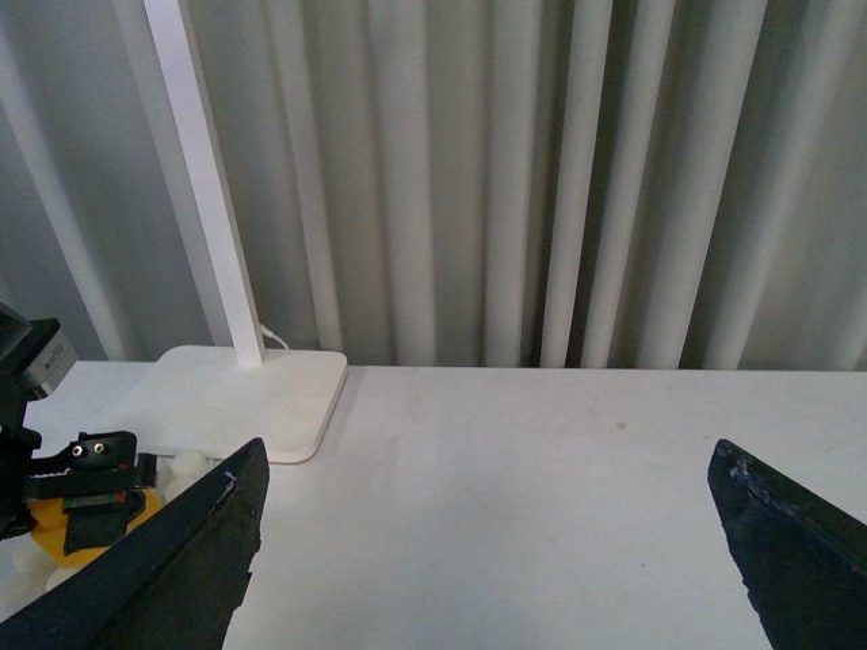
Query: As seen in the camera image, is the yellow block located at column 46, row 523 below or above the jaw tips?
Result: Below
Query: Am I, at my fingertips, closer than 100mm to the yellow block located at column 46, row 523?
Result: No
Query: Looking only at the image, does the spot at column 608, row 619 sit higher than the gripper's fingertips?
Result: No
